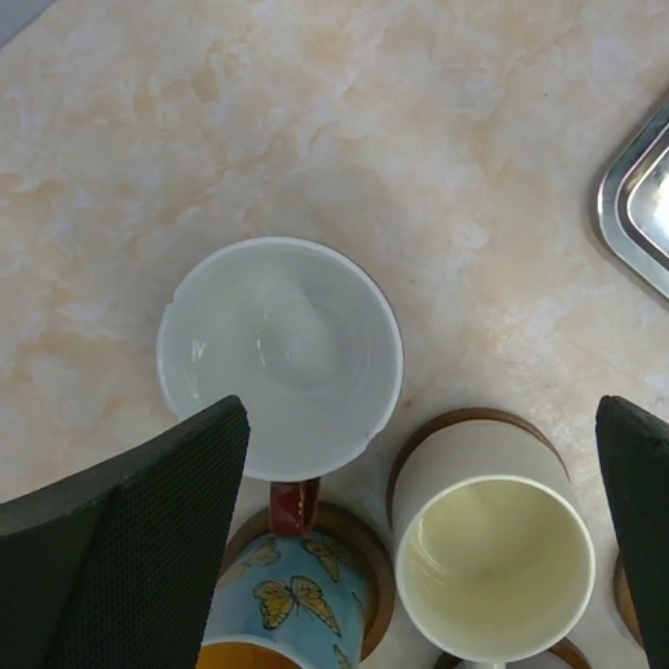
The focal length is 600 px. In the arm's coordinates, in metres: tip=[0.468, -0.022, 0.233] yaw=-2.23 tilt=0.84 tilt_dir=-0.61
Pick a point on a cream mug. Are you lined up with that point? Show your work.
Cream mug: at (495, 551)
Going straight down, the gripper lands at: (440, 356)
Offset right in the image ~ 0.034 m
Offset up in the image ~ -0.116 m
Image right, in the arm's axes = (cos(yaw), sin(yaw)) = (cos(-2.23), sin(-2.23)) = (-0.612, -0.790)
Image up, in the arm's axes = (-sin(yaw), cos(yaw)) = (0.790, -0.612)
Move = offset right * image right + offset up * image up = 0.034 * (-0.612, -0.790) + (-0.116) * (0.790, -0.612) = (-0.112, 0.044) m
Target = tip + move = (0.468, -0.022) + (-0.112, 0.044) = (0.356, 0.022) m
Distance to move = sqrt((-0.112)**2 + 0.044**2) = 0.120 m
Lined up (within 0.02 m)? 0.120 >= 0.02, so no
